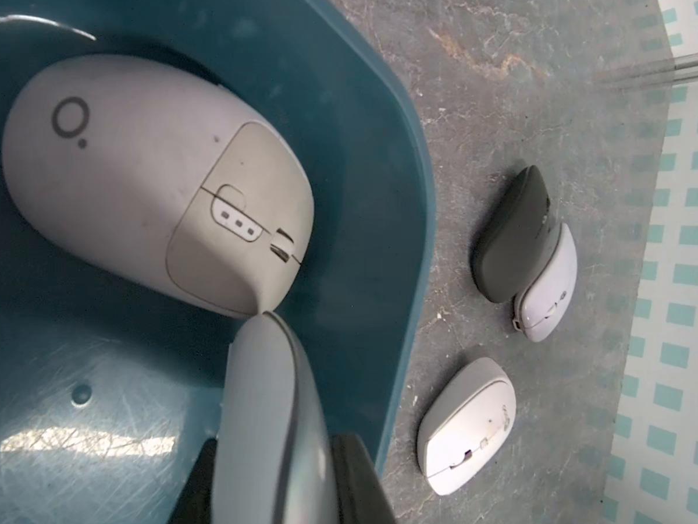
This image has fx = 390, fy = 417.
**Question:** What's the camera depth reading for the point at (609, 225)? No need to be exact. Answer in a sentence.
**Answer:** Looking through the camera, the point at (609, 225) is about 55 cm away.

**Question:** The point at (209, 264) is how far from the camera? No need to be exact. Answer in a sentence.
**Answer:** The distance from the camera to the point at (209, 264) is 11 cm.

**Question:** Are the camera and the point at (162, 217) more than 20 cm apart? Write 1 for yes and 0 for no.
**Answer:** 0

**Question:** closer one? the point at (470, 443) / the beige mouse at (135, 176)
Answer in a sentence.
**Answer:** Measured from the camera, the closer of the point at (470, 443) and the beige mouse at (135, 176) is the beige mouse at (135, 176).

